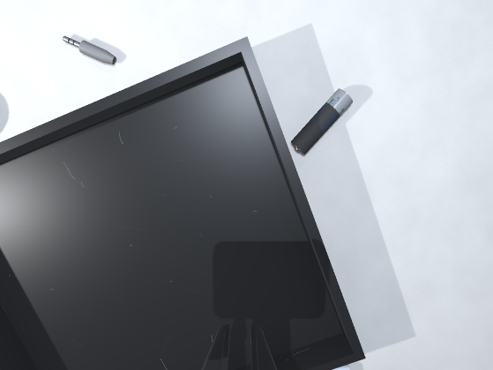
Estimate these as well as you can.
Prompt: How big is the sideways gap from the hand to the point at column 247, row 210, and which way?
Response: My estimate is 4 mm right.

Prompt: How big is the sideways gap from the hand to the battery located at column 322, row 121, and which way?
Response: My estimate is 57 mm right.

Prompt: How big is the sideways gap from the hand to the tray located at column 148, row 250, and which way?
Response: My estimate is 74 mm left.

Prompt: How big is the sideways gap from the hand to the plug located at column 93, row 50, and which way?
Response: My estimate is 104 mm left.

